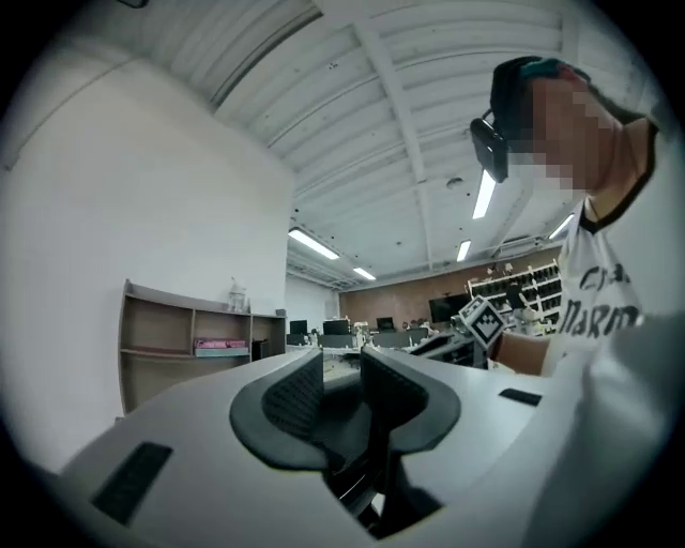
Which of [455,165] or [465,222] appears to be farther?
[465,222]

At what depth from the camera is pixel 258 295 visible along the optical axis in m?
1.020

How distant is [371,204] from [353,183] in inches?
20.96

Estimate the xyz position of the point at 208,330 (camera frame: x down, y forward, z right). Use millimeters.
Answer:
(314, 675, -698)

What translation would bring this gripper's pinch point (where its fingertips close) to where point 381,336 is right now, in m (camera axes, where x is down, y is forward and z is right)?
(1.072, 2.471, 0.661)

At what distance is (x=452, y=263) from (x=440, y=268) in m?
0.411

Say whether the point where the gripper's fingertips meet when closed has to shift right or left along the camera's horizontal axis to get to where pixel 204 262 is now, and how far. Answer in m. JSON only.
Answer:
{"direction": "left", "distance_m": 0.767}

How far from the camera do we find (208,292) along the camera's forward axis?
0.731 m

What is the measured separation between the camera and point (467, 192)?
80.79 inches

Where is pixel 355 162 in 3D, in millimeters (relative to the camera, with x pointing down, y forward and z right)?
(-1244, 1656, 160)

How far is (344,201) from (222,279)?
1.968m

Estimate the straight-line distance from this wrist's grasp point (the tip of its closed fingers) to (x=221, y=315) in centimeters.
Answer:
95.7

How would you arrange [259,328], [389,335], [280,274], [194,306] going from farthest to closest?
[389,335], [280,274], [259,328], [194,306]

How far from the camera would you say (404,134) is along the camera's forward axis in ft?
3.817

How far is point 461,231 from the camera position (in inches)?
125.39

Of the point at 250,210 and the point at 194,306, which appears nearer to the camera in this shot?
the point at 194,306

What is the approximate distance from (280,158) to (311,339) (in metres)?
3.386

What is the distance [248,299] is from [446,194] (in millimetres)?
2888

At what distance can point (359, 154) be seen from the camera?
157.1cm

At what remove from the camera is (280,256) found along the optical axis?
129.1cm

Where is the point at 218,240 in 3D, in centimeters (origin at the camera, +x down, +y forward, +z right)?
(-18.1, 83.4, -74.4)

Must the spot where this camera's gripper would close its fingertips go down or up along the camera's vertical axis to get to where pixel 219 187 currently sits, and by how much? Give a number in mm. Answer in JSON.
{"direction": "up", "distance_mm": 608}

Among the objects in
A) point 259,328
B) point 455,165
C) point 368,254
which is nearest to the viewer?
point 259,328

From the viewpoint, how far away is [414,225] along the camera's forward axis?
2935 millimetres

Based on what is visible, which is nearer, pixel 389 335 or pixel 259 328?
pixel 259 328

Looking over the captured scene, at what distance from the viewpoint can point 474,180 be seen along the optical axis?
1807 millimetres

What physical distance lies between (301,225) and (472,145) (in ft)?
9.121
